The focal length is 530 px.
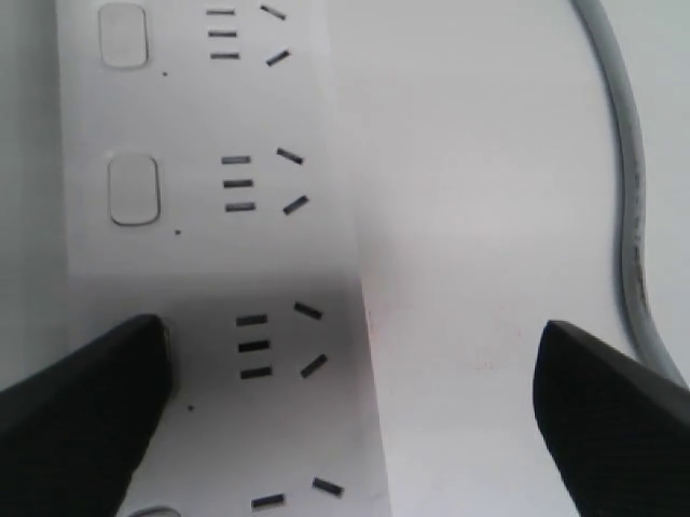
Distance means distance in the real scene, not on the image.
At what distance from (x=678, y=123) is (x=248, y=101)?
0.160 m

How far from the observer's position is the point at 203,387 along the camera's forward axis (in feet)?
0.390

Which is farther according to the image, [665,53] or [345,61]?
[665,53]

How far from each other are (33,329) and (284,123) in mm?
85

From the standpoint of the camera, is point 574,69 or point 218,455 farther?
point 574,69

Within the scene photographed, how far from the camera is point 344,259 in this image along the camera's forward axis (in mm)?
131

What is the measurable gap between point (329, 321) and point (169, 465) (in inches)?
1.82

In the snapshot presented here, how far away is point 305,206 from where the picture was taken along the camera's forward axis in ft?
0.427

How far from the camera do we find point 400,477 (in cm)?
15.7

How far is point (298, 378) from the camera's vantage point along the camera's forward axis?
12.4 cm

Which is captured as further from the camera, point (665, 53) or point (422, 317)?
point (665, 53)

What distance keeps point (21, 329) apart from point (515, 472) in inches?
5.82

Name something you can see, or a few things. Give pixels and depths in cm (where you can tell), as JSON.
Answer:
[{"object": "cord", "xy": [630, 215]}, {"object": "free switch", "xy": [133, 191], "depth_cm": 12.2}]

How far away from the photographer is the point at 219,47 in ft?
0.430

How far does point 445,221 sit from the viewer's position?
0.172 meters

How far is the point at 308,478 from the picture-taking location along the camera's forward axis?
0.396ft

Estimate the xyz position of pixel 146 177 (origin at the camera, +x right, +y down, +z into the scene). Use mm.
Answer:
(-45, -13, 123)

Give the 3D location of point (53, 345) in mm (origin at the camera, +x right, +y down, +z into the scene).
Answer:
(-76, 29, 141)
